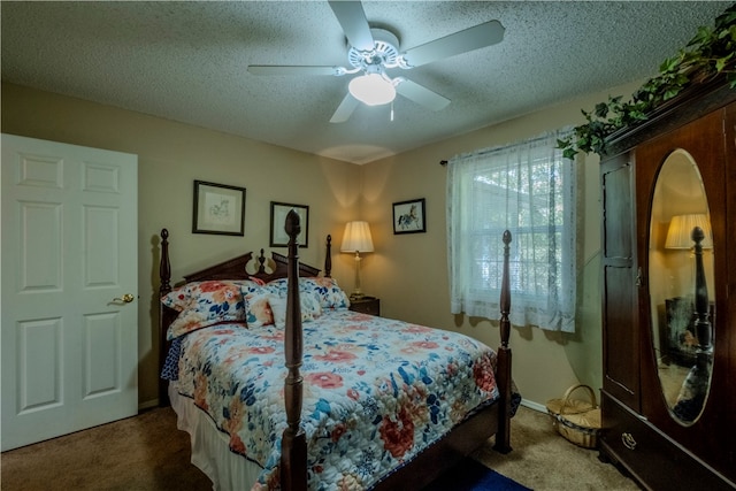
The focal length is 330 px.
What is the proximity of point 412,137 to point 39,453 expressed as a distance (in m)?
3.67

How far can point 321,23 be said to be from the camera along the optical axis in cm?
167

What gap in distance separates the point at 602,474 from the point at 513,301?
48.0 inches

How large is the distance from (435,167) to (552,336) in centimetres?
191

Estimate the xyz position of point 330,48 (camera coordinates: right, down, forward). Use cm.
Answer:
(-21, -111, 188)

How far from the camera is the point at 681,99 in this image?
4.55ft

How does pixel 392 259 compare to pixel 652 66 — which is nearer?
pixel 652 66

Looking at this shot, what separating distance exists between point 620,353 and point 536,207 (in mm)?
1207

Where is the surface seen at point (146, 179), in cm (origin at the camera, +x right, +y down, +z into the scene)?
(-184, -55, 276)

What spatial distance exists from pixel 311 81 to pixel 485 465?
263cm

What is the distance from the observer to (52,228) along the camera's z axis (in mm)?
2232

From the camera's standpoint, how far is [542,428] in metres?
2.37

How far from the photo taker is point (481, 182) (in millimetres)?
3016

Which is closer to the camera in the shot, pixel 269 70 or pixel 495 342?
pixel 269 70

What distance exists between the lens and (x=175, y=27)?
1.71 meters

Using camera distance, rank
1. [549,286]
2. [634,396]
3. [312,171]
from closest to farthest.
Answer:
[634,396]
[549,286]
[312,171]

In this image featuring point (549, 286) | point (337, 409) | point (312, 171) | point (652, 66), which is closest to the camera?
point (337, 409)

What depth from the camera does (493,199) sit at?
2916 millimetres

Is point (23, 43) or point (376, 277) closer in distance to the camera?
point (23, 43)

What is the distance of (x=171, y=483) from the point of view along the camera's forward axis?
1.78 m

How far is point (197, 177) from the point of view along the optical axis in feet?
9.95

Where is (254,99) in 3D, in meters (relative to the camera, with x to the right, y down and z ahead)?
(-0.85, -1.10, 2.49)

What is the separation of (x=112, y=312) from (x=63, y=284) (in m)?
0.35
